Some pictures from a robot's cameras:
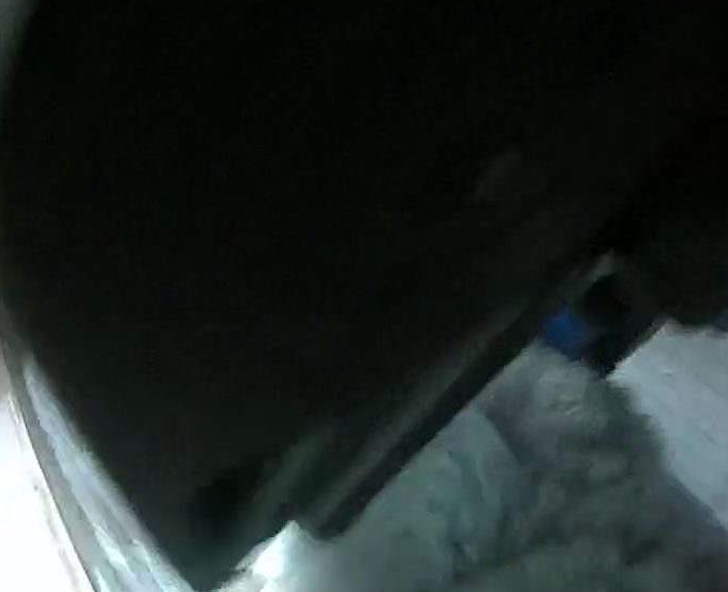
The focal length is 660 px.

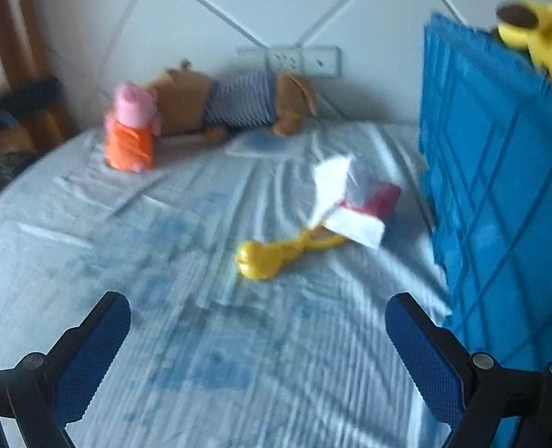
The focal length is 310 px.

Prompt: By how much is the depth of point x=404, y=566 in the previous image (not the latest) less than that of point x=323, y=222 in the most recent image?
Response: 36.2 cm

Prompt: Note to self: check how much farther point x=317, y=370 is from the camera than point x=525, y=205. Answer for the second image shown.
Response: about 19.7 cm

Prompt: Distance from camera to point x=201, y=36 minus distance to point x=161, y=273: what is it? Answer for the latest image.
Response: about 22.5 cm

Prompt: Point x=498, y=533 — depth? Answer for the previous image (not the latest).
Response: about 9.2 cm

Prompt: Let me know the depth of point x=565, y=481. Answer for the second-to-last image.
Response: about 9.5 cm

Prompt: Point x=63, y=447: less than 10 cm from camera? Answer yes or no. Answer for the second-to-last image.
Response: no

